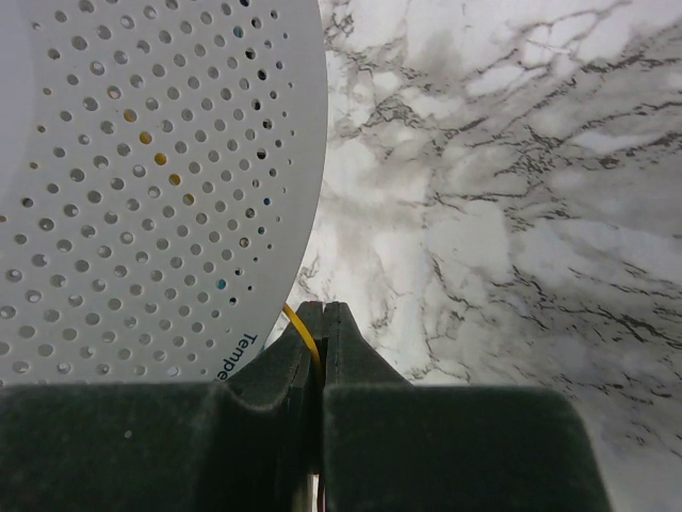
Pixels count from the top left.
[request] Where does the marble sit laterally compared with the fingertips (cm)?
[reply] The side-to-side move that centers the gripper on the marble is 6.1 cm to the right.
[request] Along the gripper's pointing direction, how far is the fingertip plane from the marble (cm)?
[reply] The approach-axis offset between the TCP and the marble is 2.2 cm.
